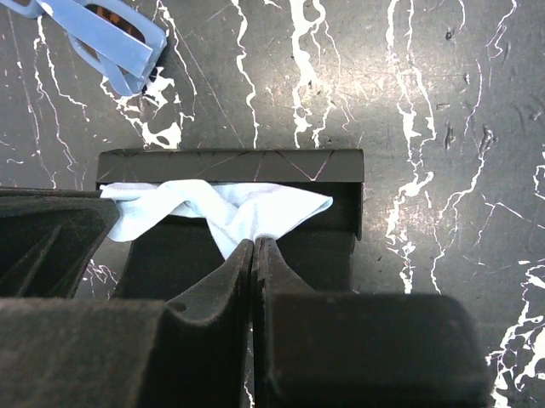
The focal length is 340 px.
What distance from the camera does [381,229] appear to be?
22.0 centimetres

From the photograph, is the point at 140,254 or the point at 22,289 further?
the point at 140,254

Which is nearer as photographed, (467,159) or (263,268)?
(263,268)

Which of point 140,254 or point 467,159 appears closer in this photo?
point 467,159

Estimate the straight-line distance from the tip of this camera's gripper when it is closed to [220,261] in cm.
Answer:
8.6

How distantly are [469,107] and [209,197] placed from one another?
0.160 meters

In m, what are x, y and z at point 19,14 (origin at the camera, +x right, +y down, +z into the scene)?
(-0.168, -0.127, 0.219)

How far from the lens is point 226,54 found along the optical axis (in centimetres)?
20.8

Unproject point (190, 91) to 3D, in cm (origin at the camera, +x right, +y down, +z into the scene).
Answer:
(-5.3, -7.5, 21.6)

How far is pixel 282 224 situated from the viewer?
152 mm

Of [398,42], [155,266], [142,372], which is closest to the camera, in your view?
[142,372]

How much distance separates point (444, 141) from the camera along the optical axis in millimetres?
202

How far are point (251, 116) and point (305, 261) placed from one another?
3.93 inches

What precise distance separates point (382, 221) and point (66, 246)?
17.7cm

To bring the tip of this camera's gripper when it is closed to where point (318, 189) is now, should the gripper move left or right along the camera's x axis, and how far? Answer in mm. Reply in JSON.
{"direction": "right", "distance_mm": 36}

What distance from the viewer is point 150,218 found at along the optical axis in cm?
17.2

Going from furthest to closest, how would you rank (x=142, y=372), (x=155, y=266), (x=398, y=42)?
(x=155, y=266) → (x=398, y=42) → (x=142, y=372)

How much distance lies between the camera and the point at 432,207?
0.212 meters

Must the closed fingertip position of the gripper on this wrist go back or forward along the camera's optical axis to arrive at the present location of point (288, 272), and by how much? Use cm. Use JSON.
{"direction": "back", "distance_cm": 4.9}

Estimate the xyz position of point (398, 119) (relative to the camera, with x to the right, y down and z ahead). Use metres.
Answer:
(0.076, -0.053, 0.203)

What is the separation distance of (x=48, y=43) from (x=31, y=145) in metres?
0.072

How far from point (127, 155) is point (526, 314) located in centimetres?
27.8

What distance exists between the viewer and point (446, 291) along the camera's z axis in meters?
0.223

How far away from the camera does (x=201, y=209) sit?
16.8 centimetres

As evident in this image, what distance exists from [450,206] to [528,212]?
0.046 meters

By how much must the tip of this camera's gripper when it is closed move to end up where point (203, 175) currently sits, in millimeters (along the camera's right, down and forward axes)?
(-31, -35, 43)

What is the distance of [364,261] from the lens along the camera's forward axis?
0.226m
